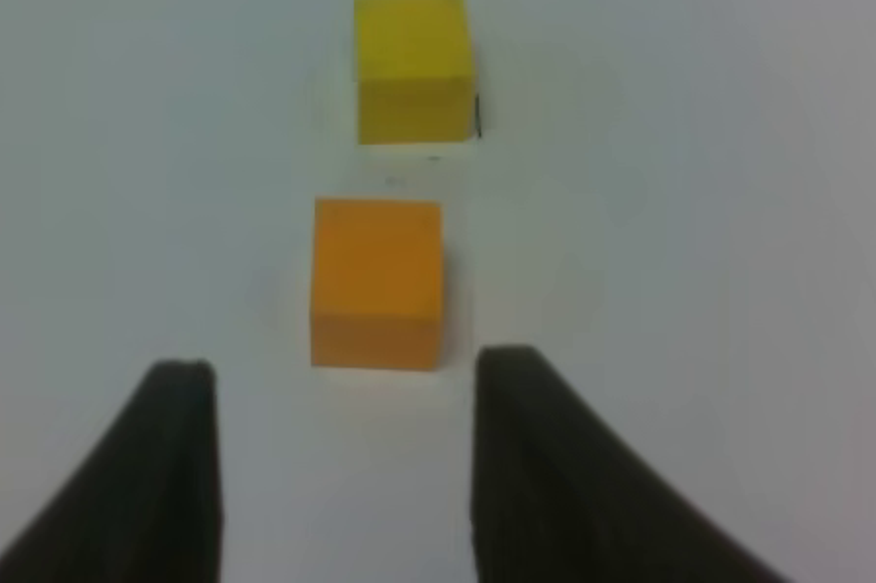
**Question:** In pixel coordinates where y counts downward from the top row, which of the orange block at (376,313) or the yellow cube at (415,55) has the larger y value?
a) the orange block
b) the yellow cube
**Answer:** a

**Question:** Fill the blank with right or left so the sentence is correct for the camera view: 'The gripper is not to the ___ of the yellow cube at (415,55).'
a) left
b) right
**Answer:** b

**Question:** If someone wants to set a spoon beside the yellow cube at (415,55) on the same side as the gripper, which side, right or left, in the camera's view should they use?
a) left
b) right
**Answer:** a

